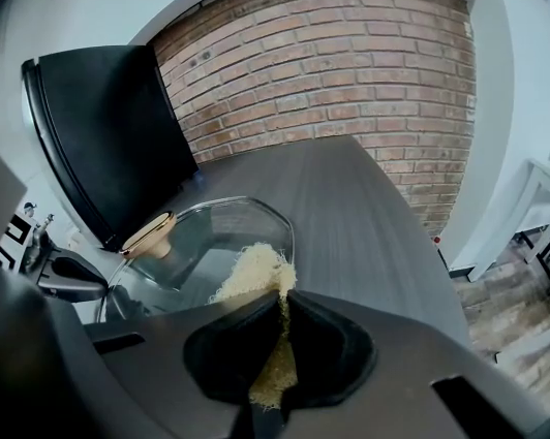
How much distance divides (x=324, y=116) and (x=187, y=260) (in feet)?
1.98

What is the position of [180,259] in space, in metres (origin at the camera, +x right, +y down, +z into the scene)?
(-0.134, 0.058, 0.201)

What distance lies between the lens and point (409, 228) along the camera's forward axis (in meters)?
0.14

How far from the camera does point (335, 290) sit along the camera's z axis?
119mm

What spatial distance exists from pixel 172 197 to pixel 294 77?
577mm

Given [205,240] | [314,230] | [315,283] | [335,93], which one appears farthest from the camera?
[335,93]

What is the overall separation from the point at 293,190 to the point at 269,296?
201 millimetres

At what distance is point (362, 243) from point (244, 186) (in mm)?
271

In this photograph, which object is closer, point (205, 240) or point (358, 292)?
point (358, 292)

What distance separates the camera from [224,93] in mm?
505

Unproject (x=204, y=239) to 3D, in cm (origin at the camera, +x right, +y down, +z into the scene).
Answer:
(-10.7, 3.0, 22.5)

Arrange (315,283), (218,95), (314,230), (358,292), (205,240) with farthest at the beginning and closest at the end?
(218,95) → (205,240) → (314,230) → (315,283) → (358,292)

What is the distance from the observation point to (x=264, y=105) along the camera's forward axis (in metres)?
0.51

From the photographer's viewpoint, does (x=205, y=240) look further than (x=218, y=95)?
No

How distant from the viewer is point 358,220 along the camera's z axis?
0.17 meters

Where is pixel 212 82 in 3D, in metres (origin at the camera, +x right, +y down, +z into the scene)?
(-0.263, -0.550, 0.480)

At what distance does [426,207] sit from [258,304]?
3.033 feet

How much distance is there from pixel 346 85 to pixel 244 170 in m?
0.46

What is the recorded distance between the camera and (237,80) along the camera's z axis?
1.521ft

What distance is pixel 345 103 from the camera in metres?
0.44

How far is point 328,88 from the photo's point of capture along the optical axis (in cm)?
42.0

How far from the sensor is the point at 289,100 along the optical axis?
0.48 meters
